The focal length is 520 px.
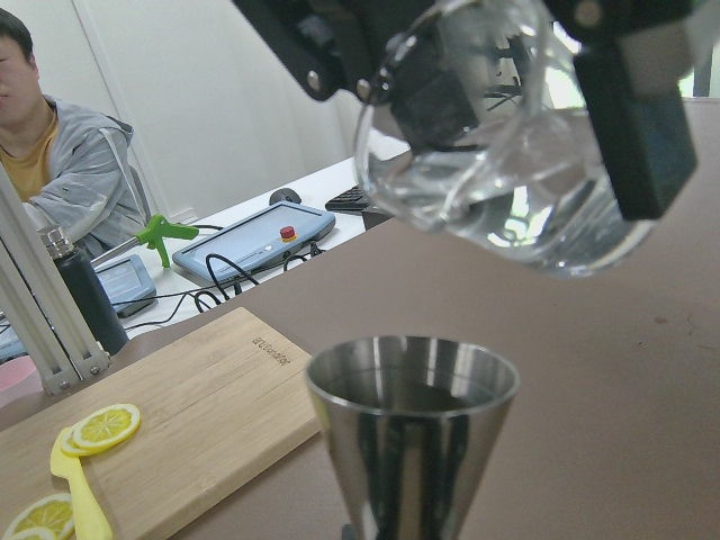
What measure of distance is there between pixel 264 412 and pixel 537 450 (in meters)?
0.227

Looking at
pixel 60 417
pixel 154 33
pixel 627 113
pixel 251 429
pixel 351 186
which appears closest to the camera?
pixel 627 113

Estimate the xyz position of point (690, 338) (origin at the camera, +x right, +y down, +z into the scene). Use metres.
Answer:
(0.287, 0.057, 0.454)

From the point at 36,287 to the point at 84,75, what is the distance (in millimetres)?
2034

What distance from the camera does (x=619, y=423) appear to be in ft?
1.281

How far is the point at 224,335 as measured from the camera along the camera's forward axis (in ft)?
1.932

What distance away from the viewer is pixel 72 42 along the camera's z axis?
2.133m

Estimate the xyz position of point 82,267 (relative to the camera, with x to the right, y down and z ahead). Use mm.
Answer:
(-402, -8, 755)

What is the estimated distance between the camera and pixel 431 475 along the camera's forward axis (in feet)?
0.335

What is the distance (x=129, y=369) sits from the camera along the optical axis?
1.857 feet

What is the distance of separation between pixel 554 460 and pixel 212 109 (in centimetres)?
251.0

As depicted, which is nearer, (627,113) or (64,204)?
(627,113)

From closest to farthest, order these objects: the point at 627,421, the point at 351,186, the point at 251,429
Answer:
the point at 627,421
the point at 251,429
the point at 351,186

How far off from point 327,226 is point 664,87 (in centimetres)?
98.9

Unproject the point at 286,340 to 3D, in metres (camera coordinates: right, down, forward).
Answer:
(-0.079, 0.071, 0.552)

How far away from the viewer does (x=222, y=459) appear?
420mm

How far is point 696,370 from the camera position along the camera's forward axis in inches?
16.49

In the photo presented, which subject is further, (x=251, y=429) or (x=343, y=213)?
(x=343, y=213)

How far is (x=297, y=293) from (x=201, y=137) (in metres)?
2.112

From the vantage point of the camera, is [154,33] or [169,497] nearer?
[169,497]

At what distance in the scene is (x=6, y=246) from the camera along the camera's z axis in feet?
1.678

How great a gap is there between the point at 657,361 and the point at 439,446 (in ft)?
1.360

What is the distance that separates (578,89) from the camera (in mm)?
101
